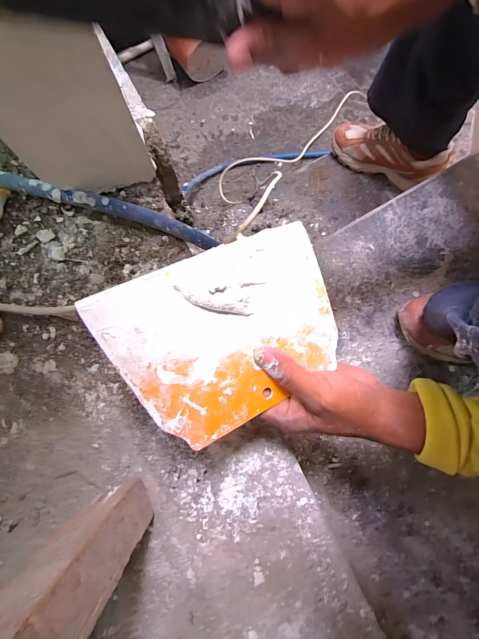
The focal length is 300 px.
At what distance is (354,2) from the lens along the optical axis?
186 mm

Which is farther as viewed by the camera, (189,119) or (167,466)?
(189,119)

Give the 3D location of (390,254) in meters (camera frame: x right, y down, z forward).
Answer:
(0.262, -0.114, 0.516)

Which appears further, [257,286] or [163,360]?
[257,286]

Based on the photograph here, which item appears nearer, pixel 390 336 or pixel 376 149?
pixel 390 336

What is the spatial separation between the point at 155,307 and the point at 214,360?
66 millimetres

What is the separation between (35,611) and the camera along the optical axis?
15.3 centimetres

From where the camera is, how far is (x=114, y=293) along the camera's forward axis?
239mm

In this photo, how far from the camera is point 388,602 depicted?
39.0 cm

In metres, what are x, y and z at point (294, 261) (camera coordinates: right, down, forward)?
(0.054, -0.057, 0.288)

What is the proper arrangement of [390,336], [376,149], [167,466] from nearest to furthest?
[167,466], [390,336], [376,149]

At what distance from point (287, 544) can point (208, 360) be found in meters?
0.20

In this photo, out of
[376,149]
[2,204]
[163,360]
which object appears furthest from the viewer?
[376,149]

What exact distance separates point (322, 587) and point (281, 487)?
0.09 m

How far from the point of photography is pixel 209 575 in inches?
10.78

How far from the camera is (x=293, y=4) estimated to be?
19.3cm

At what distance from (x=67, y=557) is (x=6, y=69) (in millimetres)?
364

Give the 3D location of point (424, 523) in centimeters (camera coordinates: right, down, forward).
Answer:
(25.7, 28.3, 41.2)

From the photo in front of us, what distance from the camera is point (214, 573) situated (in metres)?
0.27

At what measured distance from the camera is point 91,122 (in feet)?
0.96

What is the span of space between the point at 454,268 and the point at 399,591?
484 mm

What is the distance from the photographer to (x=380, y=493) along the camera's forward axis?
422mm

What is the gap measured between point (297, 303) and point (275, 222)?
0.54m
